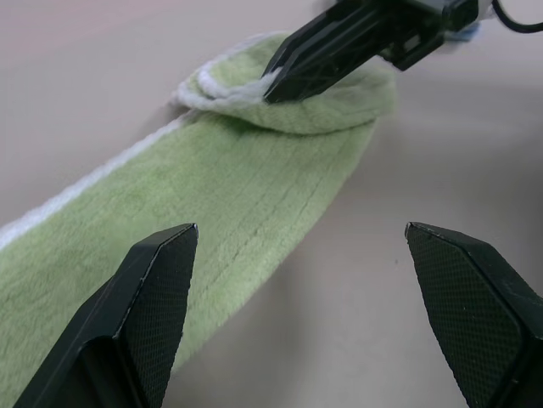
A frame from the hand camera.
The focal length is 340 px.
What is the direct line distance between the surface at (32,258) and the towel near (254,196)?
101 mm
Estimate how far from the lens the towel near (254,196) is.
173 mm
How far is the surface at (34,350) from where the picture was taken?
114 mm
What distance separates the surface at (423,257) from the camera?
95 mm
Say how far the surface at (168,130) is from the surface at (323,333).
145 mm
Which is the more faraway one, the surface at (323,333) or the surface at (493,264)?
the surface at (323,333)
